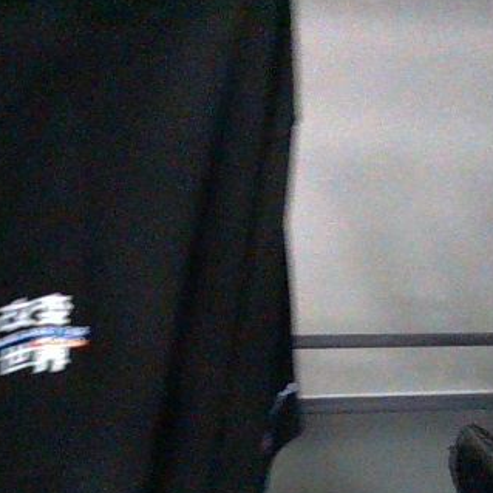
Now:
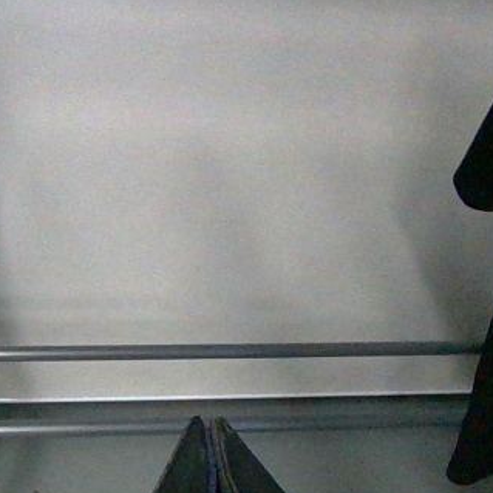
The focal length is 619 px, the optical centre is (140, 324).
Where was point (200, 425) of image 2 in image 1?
on the gripper
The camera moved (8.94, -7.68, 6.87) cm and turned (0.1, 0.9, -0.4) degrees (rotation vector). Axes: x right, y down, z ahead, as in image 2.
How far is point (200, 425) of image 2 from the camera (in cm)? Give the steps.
In image 1: it moves with the camera, so can't triangulate
Estimated depth ≈ 9.4 cm
